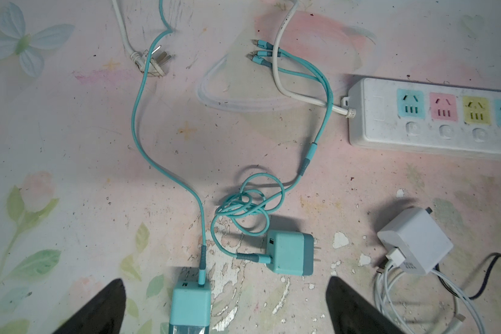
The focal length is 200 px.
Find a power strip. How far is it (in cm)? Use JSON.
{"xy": [421, 117], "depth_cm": 24.5}
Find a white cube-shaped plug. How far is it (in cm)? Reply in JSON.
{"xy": [413, 233], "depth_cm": 22.2}
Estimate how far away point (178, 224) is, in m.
0.242
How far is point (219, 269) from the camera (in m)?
0.236
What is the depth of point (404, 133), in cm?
24.1
